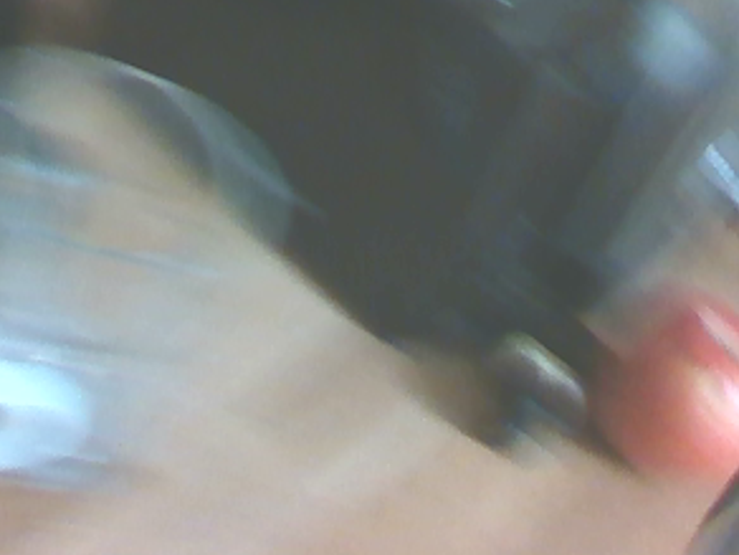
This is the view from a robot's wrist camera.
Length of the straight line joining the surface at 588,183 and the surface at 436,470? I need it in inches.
Approximately 4.9 inches.

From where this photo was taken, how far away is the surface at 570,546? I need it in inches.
Depth: 23.6 inches.

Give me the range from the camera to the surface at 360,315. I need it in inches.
The surface at 360,315 sits about 24.8 inches away.

